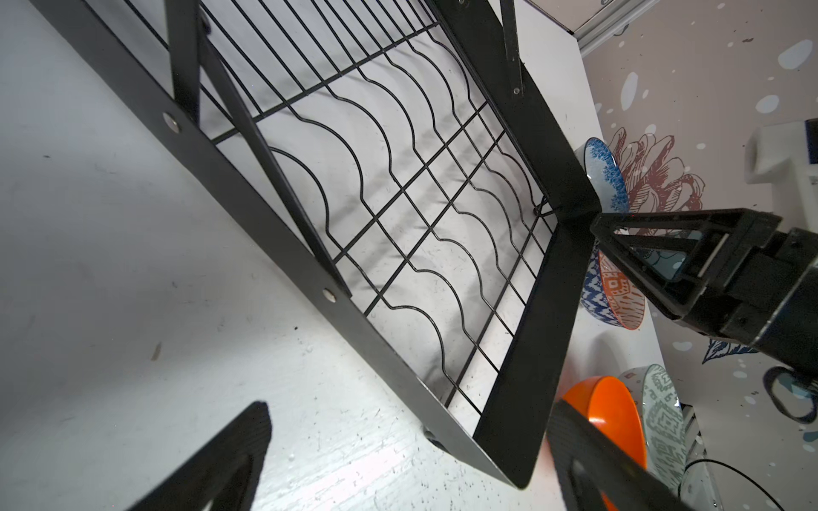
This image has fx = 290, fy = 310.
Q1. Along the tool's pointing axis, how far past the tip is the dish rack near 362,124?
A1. 179mm.

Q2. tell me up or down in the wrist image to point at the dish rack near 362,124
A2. Up.

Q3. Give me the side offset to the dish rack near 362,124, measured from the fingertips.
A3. Left by 32mm.

